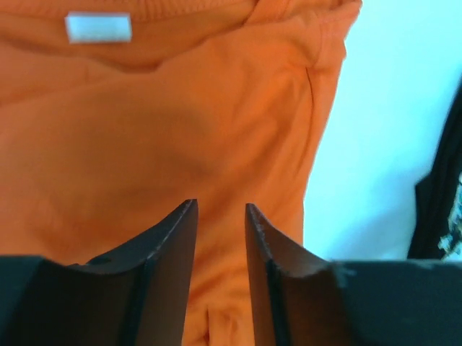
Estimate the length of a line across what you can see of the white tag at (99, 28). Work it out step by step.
True size: about 2.8 cm
Edges: (66, 28), (131, 28)
Apparent size = 131 - 66 = 65 px
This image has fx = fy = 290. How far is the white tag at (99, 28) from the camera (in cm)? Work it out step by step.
Distance = focal length * true size / apparent size = 290 * 2.8 / 65 = 12.5 cm
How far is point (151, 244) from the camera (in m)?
0.088
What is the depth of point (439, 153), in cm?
31.2
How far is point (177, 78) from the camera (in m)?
0.151
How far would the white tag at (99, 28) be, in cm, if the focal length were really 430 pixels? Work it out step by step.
Distance = focal length * true size / apparent size = 430 * 2.8 / 65 = 18.5 cm
